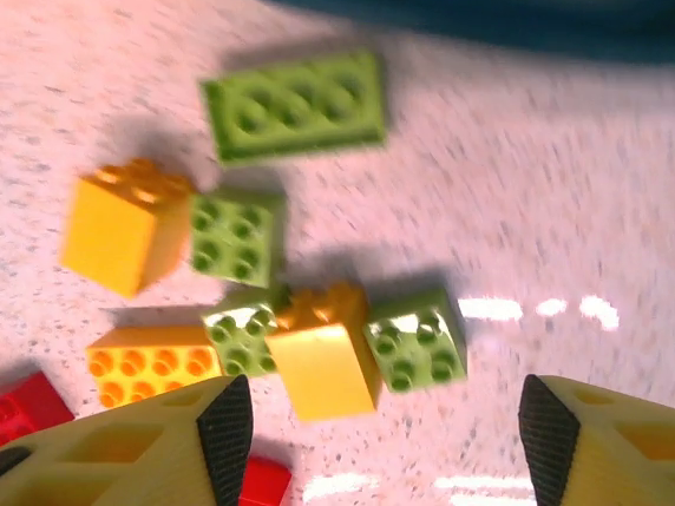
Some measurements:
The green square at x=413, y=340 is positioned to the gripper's right.
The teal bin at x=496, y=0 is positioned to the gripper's right.
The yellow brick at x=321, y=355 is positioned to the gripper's left.
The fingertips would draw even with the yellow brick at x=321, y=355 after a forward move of 2.4 inches.
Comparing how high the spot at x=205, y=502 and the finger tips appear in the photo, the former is lower.
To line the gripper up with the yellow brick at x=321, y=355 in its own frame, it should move 0.9 inches left and 1.7 inches down.
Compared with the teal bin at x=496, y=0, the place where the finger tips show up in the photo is lower.
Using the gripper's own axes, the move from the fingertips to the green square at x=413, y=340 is 0.4 inches right, 1.6 inches down and 2.7 inches forward.
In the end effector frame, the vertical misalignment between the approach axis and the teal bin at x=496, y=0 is 2.9 inches up.
